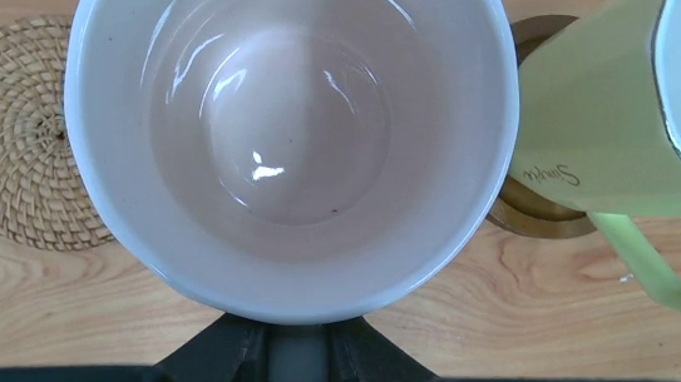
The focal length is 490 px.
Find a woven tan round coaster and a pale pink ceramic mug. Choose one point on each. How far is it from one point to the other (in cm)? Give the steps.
Woven tan round coaster: pixel (5, 159), depth ~ 22.0 cm
Pale pink ceramic mug: pixel (291, 105), depth ~ 13.4 cm
Offset in the image plane ~ 13.2 cm
Depth offset = 22.0 - 13.4 = 8.6 cm
Total distance = sqrt(offset in the image plane**2 + depth offset**2) = sqrt(13.2**2 + 8.6**2) = 15.8 cm
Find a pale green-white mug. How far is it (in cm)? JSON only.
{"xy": [607, 122], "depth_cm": 14.4}
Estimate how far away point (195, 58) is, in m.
0.12
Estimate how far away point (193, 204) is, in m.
0.12
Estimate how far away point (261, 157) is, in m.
0.14
